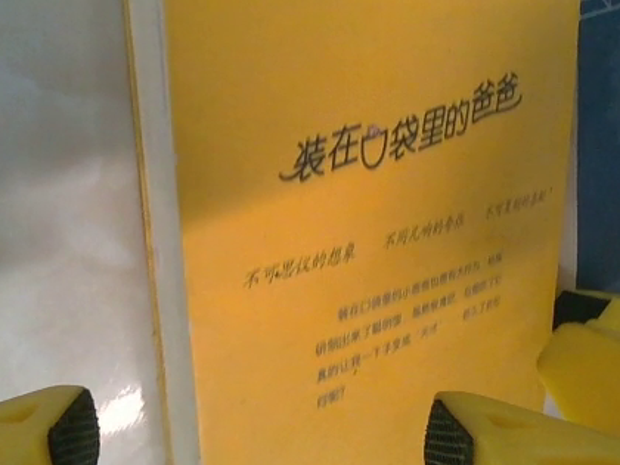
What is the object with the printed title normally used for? It is normally used for reading.
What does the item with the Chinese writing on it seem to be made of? It seems to be made of paper or card.
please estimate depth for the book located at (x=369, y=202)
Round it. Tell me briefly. 6in or so.
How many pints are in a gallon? Eight pints
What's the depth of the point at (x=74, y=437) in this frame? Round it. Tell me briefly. Close to 3in.
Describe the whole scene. An orange-yellow book with dark Chinese text lies on a pale, slightly shiny surface. Yellow gripper parts with black ridged pads show at the lower edges, with another yellow and black part at the right. A dark blue item is partly visible at the upper right.
